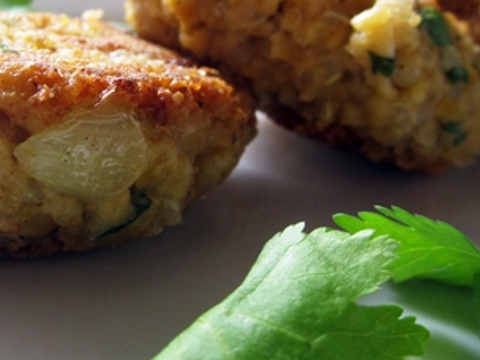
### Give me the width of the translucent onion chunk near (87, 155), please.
1.1cm

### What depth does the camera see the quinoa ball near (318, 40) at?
17.3cm

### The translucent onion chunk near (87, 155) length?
1.6cm

